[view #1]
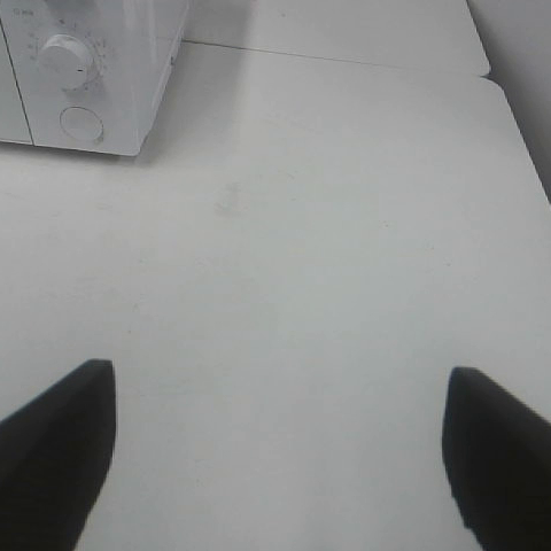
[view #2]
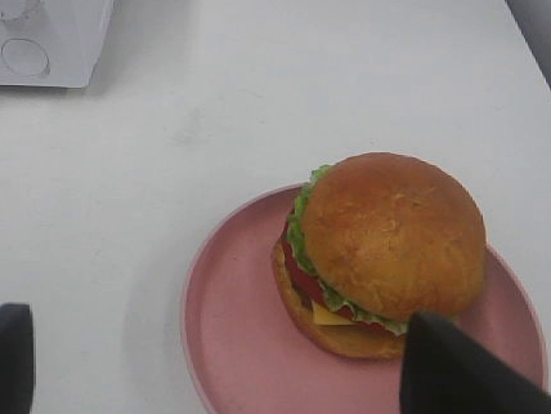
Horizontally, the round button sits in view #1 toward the left.
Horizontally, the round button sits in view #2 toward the left.
